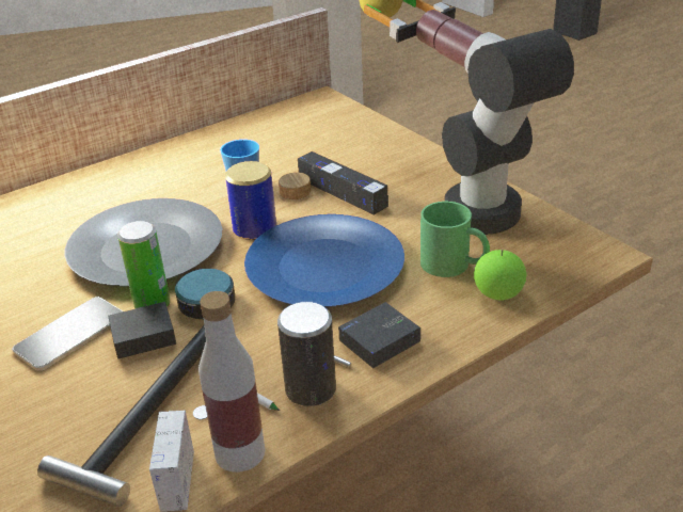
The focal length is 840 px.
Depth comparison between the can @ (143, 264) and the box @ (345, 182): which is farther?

The box.

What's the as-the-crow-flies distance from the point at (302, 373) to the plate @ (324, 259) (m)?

0.32 m.

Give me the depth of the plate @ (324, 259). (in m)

1.31 m.

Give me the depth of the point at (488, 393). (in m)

1.90 m.

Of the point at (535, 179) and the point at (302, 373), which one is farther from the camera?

The point at (535, 179).

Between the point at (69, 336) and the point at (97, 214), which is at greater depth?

The point at (97, 214).

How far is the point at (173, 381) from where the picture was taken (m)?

1.08 m.

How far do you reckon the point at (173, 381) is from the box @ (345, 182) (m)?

0.51 m.

